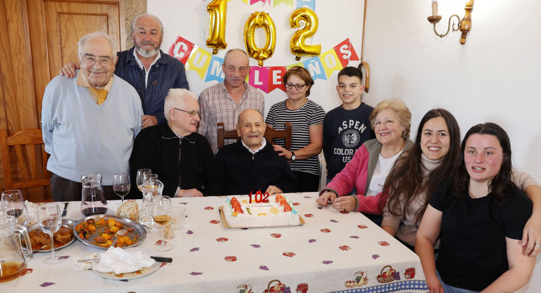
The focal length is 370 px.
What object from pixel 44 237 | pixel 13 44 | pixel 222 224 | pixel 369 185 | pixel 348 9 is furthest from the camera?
pixel 348 9

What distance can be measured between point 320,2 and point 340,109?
1488mm

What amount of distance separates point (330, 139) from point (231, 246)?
6.16 feet

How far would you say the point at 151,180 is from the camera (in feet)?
6.33

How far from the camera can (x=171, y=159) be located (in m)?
2.57

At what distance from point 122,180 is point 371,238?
3.99 feet

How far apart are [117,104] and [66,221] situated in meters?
1.00

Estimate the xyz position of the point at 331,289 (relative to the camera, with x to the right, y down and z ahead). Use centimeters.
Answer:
(23, 53, 138)

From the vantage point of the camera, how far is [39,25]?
350 cm

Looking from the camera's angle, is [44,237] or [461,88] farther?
[461,88]

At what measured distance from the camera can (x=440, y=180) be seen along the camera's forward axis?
6.30ft

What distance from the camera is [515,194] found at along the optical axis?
1.58 meters

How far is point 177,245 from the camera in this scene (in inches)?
60.2

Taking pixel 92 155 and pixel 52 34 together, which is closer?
pixel 92 155

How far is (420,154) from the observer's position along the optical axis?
203 centimetres

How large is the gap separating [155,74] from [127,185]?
1486 millimetres

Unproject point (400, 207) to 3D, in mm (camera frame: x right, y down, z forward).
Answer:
(703, 328, 2021)

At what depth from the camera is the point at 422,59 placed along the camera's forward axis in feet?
10.4

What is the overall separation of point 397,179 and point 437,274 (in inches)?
20.2

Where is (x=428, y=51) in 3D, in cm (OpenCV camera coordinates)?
(131, -78, 309)

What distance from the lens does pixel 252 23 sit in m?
3.83

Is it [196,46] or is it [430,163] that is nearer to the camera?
[430,163]

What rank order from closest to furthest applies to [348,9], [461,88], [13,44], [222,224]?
[222,224], [461,88], [13,44], [348,9]
